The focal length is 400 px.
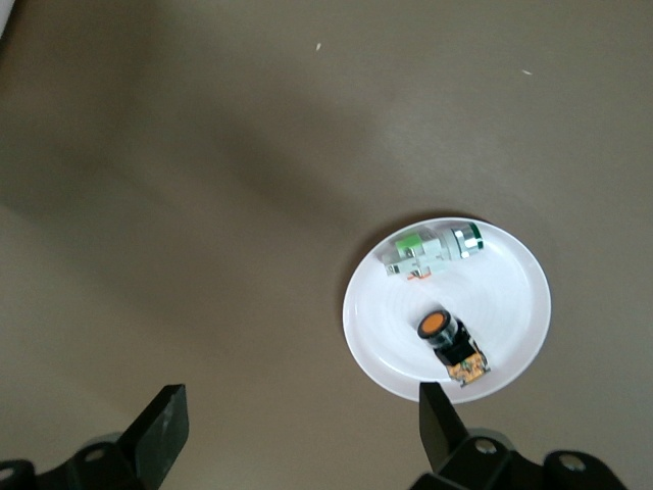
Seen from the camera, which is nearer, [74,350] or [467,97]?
[467,97]

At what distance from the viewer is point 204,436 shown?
43.1 cm

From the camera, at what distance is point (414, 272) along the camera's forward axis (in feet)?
1.074

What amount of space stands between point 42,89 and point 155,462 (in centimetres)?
35.5

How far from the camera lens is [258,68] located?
32.3cm

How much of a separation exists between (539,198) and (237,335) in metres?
0.307

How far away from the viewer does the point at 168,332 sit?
397 mm

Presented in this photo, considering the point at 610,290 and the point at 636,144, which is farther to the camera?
the point at 610,290

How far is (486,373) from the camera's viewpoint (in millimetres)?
359

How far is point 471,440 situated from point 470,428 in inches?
13.60

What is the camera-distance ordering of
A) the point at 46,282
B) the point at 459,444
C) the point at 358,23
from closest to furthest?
the point at 459,444
the point at 358,23
the point at 46,282

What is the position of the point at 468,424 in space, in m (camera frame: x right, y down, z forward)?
(0.145, 0.183, 0.405)

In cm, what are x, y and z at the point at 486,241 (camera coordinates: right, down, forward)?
(13.6, -0.5, 34.2)

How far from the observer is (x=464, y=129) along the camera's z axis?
32.6 cm

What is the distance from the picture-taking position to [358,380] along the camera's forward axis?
0.399 metres

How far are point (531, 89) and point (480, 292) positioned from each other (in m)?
0.177

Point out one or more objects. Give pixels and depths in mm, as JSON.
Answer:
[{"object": "orange switch", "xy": [446, 337], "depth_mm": 342}, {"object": "small white plate", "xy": [515, 295], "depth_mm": 359}]

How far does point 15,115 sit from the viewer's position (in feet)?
1.137
